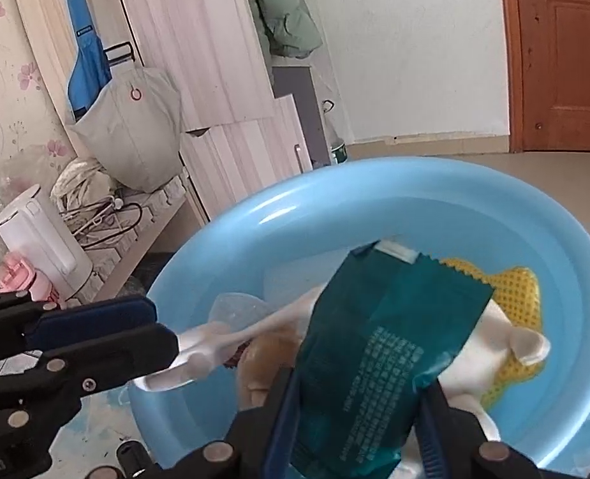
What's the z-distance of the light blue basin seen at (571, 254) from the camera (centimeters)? 16.2 centimeters
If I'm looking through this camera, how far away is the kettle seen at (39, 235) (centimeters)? 59.4 centimeters
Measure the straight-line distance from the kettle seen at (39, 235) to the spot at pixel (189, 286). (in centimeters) 52.8 centimeters
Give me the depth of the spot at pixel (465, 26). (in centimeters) 118.7 centimeters
